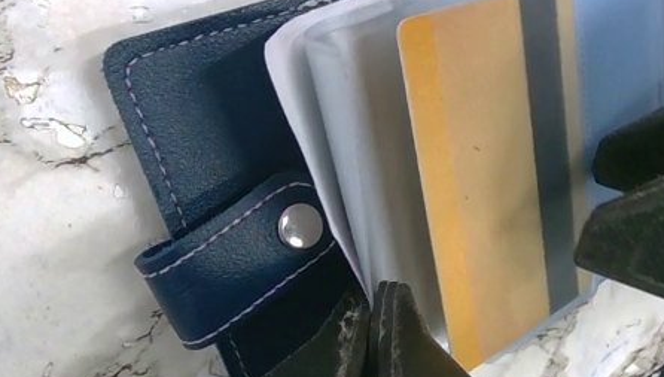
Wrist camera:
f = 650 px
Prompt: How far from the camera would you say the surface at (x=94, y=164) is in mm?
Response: 135

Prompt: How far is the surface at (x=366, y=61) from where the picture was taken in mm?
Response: 135

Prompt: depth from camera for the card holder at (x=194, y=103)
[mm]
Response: 136

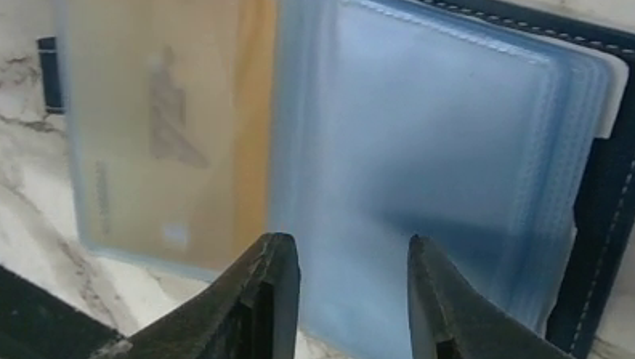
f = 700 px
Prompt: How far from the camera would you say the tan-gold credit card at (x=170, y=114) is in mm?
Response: 182

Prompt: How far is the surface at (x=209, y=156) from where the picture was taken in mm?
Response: 185

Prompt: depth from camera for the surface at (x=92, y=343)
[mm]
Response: 292

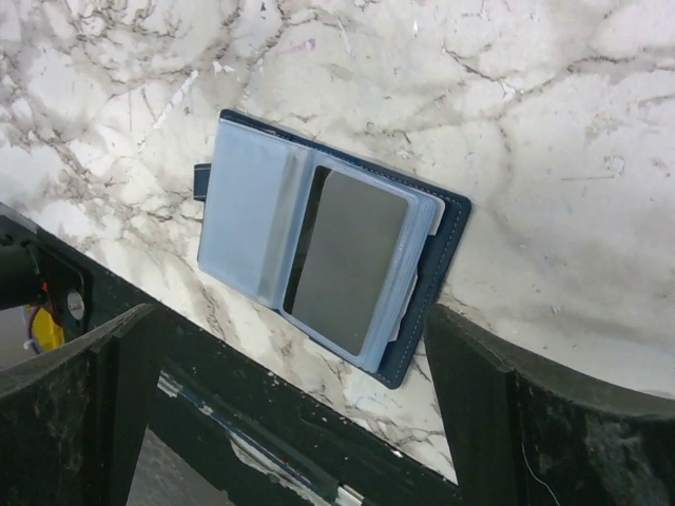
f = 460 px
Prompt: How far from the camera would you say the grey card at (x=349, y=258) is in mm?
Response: 226

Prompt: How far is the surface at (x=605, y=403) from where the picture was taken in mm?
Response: 70

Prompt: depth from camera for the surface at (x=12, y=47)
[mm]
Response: 409

